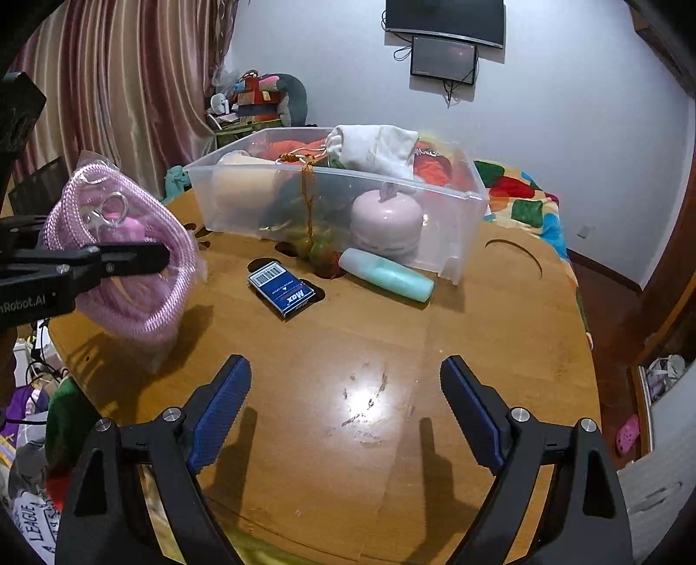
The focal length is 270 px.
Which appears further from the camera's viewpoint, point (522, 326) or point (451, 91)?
point (451, 91)

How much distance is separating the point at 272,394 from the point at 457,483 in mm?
109

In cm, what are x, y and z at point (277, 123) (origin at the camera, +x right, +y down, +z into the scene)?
(-45.4, -115.2, 158.2)

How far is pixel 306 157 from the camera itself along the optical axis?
0.21m

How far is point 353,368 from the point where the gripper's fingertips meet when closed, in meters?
0.02

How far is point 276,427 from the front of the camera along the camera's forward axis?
121mm

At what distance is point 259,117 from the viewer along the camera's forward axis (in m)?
1.48

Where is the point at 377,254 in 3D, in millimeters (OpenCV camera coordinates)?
(28, -27, 212)

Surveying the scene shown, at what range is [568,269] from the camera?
46.4cm

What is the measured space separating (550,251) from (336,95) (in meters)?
1.84

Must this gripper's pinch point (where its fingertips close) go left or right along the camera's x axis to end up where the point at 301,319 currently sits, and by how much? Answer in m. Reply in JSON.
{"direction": "left", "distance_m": 0.028}

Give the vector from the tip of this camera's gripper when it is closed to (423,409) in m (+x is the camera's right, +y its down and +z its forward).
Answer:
(0.042, 0.028, 0.000)

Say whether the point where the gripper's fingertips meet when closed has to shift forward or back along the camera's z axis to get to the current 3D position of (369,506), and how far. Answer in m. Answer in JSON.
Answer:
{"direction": "back", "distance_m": 0.037}

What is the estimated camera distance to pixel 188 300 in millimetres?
182

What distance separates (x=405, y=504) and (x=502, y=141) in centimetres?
185.0

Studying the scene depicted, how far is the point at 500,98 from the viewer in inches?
43.57

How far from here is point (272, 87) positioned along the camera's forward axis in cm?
140.3

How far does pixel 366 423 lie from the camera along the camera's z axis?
12.4 centimetres

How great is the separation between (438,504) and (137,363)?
7.84 inches

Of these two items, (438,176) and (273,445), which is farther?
(438,176)

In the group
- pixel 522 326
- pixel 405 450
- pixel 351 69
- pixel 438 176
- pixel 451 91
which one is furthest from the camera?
pixel 351 69

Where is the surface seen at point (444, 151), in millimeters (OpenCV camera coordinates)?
(116, -157, 263)

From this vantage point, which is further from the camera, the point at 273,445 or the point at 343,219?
the point at 343,219

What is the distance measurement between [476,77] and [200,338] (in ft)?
6.04

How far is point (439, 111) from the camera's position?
53.01 inches

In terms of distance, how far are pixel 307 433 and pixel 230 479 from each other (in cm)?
4.7

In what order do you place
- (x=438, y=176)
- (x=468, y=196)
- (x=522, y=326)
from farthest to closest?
1. (x=438, y=176)
2. (x=522, y=326)
3. (x=468, y=196)
